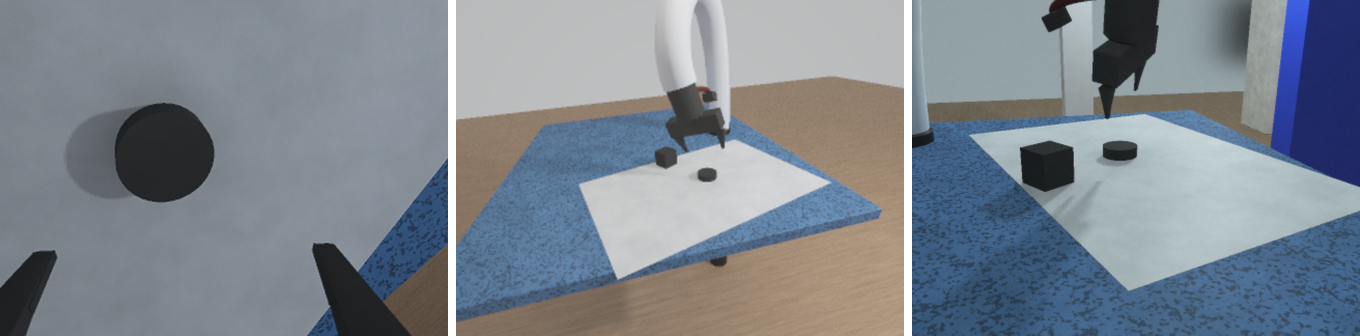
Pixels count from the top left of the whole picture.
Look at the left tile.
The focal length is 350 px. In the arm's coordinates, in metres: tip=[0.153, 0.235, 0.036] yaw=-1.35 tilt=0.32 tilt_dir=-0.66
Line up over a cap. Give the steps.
Cap: at (163, 152)
Going straight down, the gripper lands at: (161, 168)
Offset right in the picture ~ 0.001 m
Offset up in the picture ~ 0.010 m
Picture right, in the arm's axes = (cos(yaw), sin(yaw)) = (cos(-1.35), sin(-1.35)) = (0.219, -0.976)
Picture up, in the arm's axes = (-sin(yaw), cos(yaw)) = (0.976, 0.219)
Move = offset right * picture right + offset up * picture up = 0.001 * (0.219, -0.976) + 0.010 * (0.976, 0.219) = (0.010, 0.001) m
Goal = tip + move = (0.153, 0.235) + (0.010, 0.001) = (0.163, 0.236) m
Length of the move = sqrt(0.010**2 + 0.001**2) = 0.010 m
Already lined up (within 0.02 m)? 0.010 < 0.02, so yes
